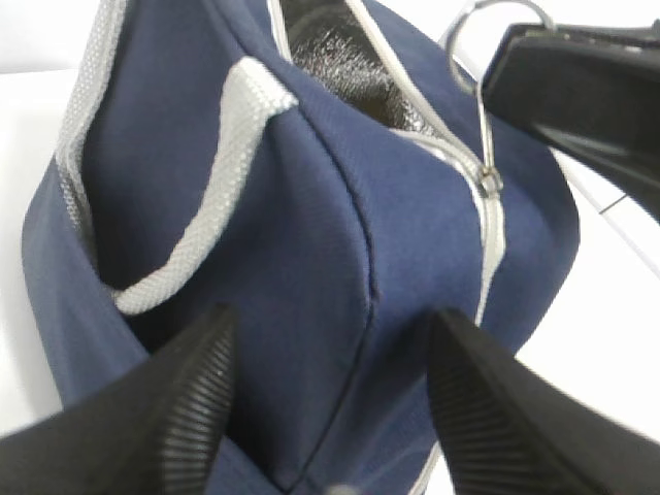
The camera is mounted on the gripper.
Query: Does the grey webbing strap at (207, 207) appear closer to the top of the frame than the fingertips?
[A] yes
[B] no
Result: A
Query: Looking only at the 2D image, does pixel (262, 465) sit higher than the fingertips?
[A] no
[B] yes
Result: A
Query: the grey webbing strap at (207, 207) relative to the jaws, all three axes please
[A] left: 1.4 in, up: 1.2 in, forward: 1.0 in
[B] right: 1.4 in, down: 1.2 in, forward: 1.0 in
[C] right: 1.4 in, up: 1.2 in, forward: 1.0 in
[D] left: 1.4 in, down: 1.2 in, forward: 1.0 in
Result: A
